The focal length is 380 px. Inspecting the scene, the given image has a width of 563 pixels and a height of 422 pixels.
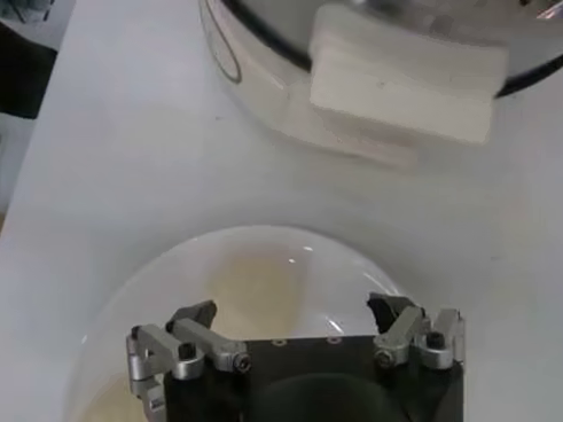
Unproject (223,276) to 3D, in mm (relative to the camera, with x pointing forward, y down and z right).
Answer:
(319, 56, -50)

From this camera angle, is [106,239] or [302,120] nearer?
[302,120]

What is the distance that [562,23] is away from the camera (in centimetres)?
15.2

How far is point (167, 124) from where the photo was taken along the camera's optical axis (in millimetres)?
346

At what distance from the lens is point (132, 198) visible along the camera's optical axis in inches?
13.05

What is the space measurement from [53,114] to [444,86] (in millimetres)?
321

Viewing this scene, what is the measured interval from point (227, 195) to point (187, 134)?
67 mm

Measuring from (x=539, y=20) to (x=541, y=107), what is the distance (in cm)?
30.9

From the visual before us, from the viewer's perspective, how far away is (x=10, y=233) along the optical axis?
0.312 m

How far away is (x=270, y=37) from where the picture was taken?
8.33 inches

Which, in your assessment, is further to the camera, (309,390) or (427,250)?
(427,250)

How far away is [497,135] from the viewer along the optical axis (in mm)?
391

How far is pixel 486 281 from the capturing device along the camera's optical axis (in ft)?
1.203

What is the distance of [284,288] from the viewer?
0.327 meters

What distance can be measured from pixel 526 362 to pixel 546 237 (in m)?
0.124

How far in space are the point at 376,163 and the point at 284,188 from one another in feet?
0.308

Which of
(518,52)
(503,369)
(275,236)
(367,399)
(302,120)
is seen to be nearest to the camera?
(367,399)

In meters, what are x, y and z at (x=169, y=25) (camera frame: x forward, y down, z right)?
(0.359, -0.176, -0.107)

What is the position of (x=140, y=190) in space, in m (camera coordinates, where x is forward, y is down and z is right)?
(0.333, -0.018, -0.126)

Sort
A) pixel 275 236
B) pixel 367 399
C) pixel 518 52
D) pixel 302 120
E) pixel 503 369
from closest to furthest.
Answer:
pixel 367 399, pixel 518 52, pixel 302 120, pixel 275 236, pixel 503 369

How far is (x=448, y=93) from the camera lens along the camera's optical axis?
0.169m

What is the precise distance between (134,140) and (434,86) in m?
0.263
